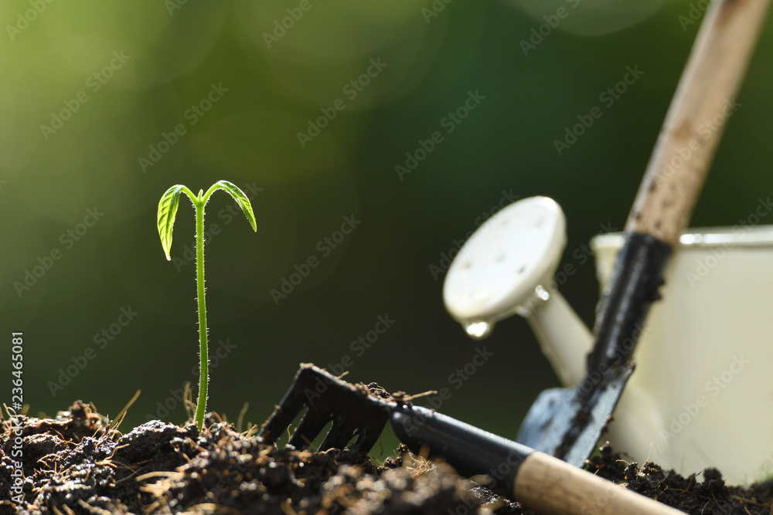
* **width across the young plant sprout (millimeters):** 31
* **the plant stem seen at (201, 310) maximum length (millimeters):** 80
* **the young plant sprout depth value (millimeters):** 275
